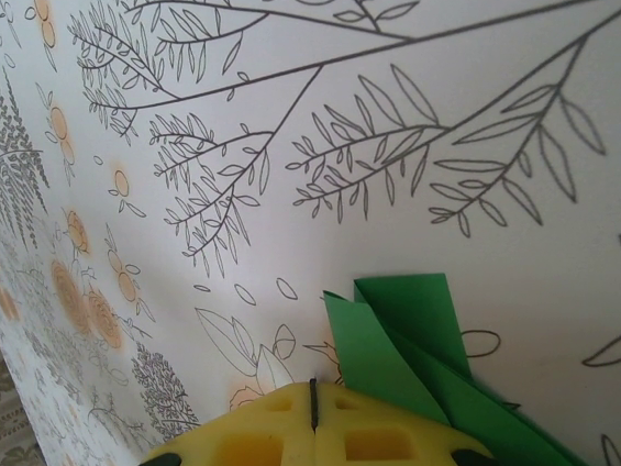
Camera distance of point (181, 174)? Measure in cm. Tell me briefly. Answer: About 10.4cm.
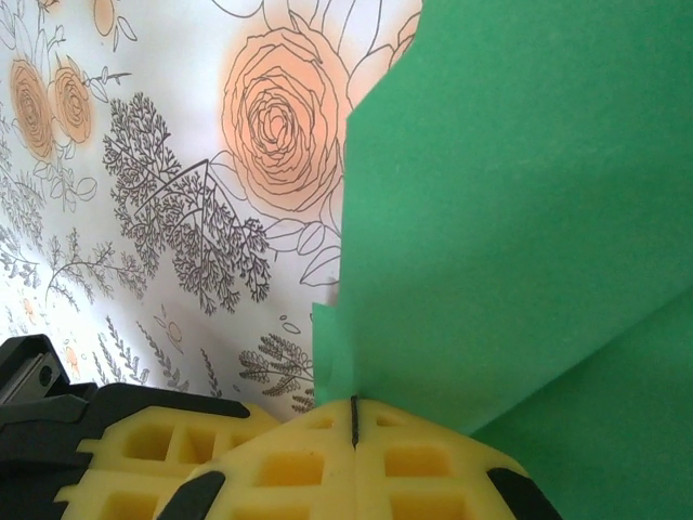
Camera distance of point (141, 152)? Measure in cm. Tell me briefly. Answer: About 13.2cm.
